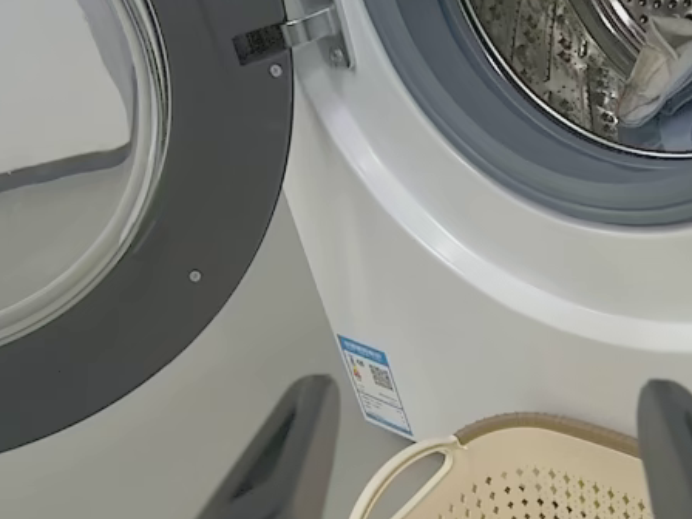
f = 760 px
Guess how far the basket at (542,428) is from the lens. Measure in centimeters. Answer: 51.8cm.
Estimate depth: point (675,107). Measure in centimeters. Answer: 50.9cm.
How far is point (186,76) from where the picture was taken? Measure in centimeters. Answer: 46.3cm.
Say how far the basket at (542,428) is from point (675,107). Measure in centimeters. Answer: 24.5cm.
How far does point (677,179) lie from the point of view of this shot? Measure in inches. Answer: 15.2in.
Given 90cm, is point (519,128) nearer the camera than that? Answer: Yes.
